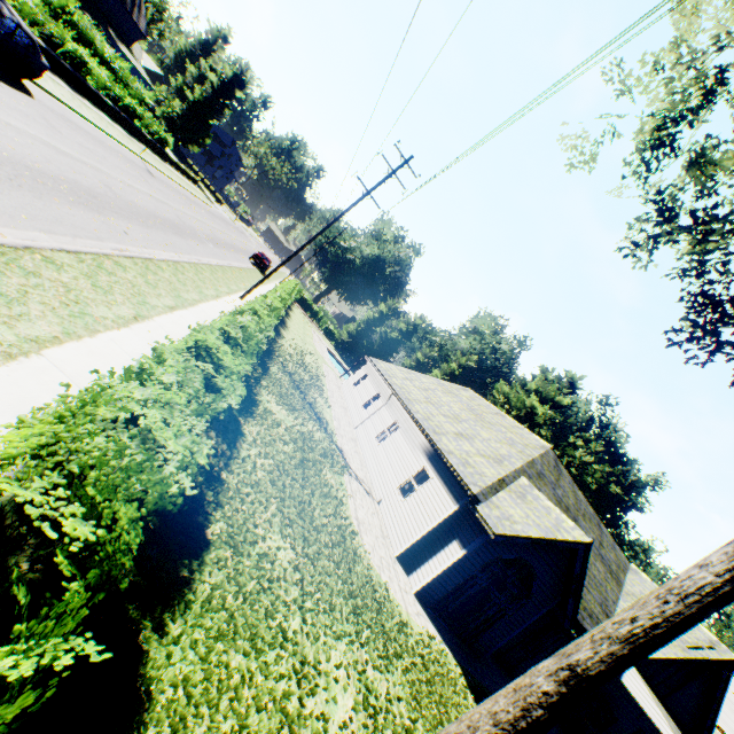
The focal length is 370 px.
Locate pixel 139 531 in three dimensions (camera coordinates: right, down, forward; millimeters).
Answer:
(-1574, 1138, 2537)

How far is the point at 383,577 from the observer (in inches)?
410

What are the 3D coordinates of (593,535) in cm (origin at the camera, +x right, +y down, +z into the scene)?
(1153, 856, 1869)

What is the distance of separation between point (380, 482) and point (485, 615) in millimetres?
6233

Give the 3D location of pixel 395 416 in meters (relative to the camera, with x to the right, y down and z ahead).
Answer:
(1.57, 2.79, 20.52)

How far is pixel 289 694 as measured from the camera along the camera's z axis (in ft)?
15.9

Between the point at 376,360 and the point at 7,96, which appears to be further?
the point at 376,360

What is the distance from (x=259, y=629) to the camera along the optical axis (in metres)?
5.16

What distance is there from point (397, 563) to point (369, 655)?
5.27 m

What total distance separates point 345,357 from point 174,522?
176 ft

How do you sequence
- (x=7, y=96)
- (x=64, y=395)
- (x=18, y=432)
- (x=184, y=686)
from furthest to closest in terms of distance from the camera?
(x=7, y=96) > (x=184, y=686) > (x=64, y=395) > (x=18, y=432)

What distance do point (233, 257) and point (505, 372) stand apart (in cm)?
5555

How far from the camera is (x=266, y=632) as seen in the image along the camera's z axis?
5262mm

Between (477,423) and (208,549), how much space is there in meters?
16.5

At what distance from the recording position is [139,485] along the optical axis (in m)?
2.95

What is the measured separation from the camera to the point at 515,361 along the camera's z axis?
220 ft

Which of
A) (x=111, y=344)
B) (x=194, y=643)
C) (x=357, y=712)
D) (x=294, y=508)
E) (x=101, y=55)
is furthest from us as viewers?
(x=101, y=55)

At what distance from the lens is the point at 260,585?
583 centimetres

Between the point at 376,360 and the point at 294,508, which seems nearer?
the point at 294,508

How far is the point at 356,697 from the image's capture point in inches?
232

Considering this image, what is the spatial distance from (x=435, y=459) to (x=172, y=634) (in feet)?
40.1

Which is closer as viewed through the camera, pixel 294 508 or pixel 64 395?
pixel 64 395

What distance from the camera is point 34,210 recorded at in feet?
26.2
